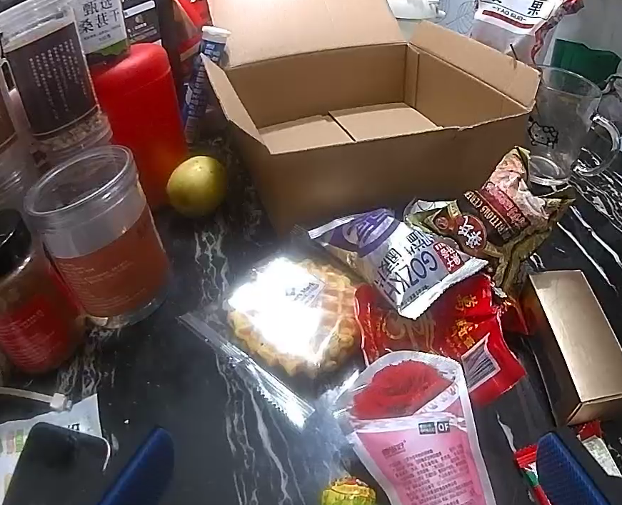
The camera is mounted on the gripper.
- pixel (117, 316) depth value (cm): 30.0
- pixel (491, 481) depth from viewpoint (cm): 20.0
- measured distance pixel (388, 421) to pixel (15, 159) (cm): 30.3
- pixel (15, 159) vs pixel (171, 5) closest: pixel (15, 159)
